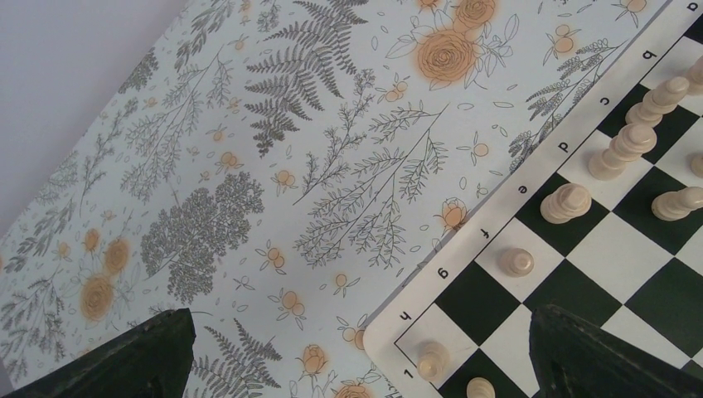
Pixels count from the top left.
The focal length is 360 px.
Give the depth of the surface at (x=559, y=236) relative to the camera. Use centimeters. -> Roughly 21.5cm from the viewpoint.
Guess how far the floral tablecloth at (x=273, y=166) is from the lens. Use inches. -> The camera is 11.5in from the floral tablecloth at (x=273, y=166).
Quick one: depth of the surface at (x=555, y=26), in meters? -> 0.242m or so.
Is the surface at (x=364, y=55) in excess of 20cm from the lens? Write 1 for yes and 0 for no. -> 1
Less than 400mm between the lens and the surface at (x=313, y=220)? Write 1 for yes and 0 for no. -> 1
